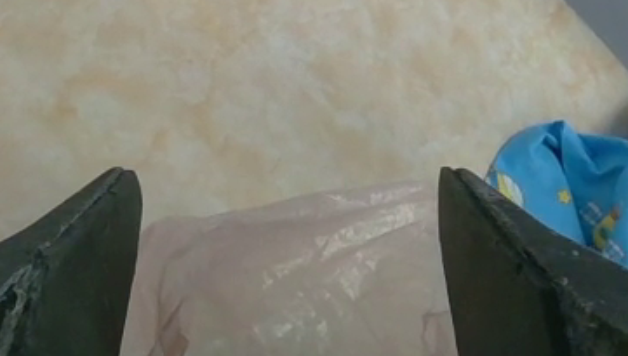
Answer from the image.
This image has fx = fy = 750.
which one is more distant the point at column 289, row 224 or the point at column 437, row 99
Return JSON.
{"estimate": "point at column 437, row 99"}

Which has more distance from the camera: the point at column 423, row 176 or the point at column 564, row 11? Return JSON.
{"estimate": "point at column 564, row 11"}

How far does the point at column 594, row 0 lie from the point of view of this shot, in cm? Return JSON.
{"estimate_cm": 76.7}

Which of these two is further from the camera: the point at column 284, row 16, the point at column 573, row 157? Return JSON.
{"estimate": "point at column 573, row 157"}

